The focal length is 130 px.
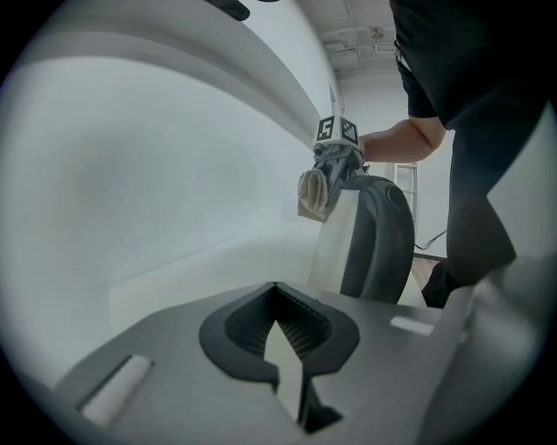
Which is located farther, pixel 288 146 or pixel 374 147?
pixel 288 146

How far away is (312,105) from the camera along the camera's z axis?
596 mm

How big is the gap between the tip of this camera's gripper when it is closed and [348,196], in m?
0.121

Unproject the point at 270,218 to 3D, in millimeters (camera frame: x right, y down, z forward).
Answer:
(-41, -12, 692)

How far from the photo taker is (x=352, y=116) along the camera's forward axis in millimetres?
1536

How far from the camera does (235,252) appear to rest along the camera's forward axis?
389mm

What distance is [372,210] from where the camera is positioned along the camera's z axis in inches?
3.91

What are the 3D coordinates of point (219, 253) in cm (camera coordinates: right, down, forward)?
(-17.8, 10.0, 37.7)

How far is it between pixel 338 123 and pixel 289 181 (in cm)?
59.6

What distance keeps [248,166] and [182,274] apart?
1.424ft

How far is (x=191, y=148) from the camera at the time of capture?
11.83 inches

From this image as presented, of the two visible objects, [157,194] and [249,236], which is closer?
[157,194]

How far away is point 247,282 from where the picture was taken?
26.9cm

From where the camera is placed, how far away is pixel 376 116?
135.9 centimetres

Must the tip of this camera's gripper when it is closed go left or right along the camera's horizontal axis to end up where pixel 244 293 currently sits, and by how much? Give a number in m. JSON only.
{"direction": "left", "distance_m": 0.032}

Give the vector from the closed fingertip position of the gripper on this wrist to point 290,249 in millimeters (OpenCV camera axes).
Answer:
(33, 43, 317)

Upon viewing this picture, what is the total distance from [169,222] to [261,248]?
28.5 cm

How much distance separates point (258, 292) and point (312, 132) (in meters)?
1.247

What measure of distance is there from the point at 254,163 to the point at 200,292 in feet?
1.607

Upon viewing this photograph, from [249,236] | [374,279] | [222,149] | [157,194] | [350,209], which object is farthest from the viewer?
[249,236]

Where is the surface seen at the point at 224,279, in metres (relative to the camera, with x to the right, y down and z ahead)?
(-0.120, 0.133, 0.271)

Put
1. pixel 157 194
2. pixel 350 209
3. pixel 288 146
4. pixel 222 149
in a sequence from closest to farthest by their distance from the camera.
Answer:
1. pixel 350 209
2. pixel 157 194
3. pixel 222 149
4. pixel 288 146

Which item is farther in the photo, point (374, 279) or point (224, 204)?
point (224, 204)

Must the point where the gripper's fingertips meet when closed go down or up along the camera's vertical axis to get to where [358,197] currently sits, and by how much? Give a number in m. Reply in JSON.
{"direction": "up", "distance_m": 0.078}

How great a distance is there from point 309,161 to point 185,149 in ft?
3.180

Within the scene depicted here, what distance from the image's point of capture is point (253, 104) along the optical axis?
1.437 feet

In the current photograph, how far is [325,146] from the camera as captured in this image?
0.268m
